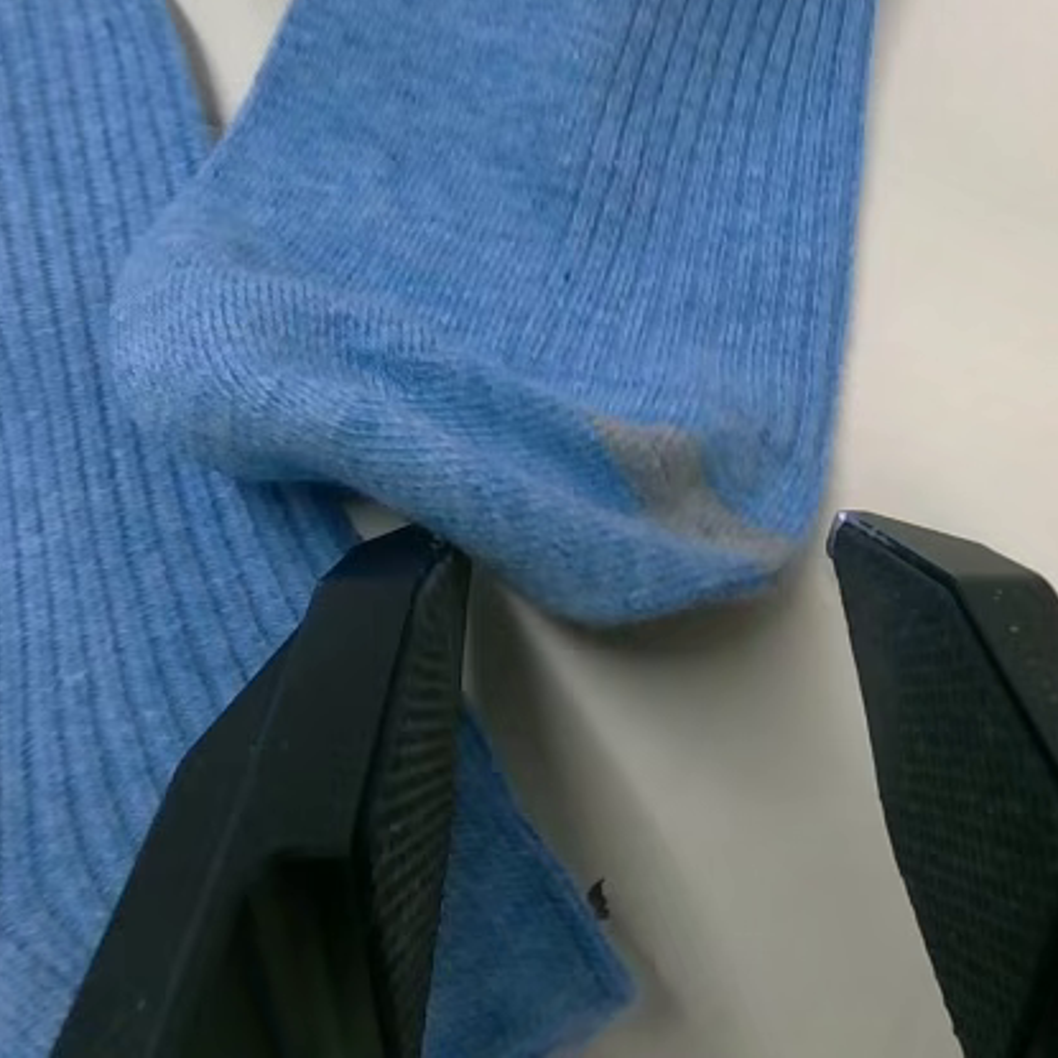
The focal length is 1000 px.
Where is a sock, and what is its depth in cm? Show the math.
Pixel: (503, 268)
Opposite edges: (207, 165), (850, 240)
Apparent span = √((850 − 207)² + (240 − 165)²) = 647 px
Physical span ≈ 7.3 cm
Distance = focal length × physical span / apparent span = 1000 × 7.3 / 647 = 11.3 cm
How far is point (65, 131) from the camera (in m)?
0.12
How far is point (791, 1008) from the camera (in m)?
0.09
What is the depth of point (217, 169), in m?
0.11
